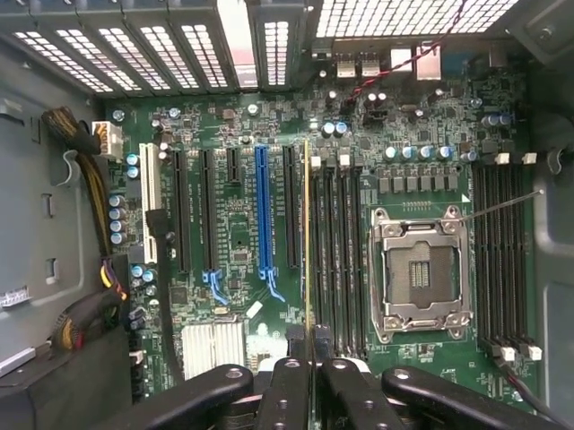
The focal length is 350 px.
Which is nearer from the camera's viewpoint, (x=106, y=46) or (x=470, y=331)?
(x=106, y=46)

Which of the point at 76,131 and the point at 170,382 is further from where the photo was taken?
the point at 170,382

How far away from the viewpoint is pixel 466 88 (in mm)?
270

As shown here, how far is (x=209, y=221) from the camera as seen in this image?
0.854ft

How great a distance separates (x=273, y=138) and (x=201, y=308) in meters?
0.140

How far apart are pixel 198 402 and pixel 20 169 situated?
170 millimetres

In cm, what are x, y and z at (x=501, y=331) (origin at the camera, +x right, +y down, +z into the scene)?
(16.6, 8.6, 27.0)

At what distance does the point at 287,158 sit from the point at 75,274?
164 millimetres

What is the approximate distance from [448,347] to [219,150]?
0.233m

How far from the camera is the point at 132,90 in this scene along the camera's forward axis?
251mm

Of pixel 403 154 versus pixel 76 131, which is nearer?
pixel 76 131

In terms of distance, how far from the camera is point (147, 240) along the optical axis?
0.825 feet

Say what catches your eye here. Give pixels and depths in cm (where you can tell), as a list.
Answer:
- ram (308, 251)
- empty processor socket (420, 272): 26.8 cm
- green motherboard (237, 233): 26.8 cm

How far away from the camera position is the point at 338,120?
10.56 inches

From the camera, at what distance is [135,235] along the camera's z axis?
0.872ft

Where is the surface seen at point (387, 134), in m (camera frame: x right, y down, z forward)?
(0.078, -0.065, 0.269)

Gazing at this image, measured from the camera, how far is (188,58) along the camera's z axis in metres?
0.205

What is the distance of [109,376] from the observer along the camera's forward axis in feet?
0.710
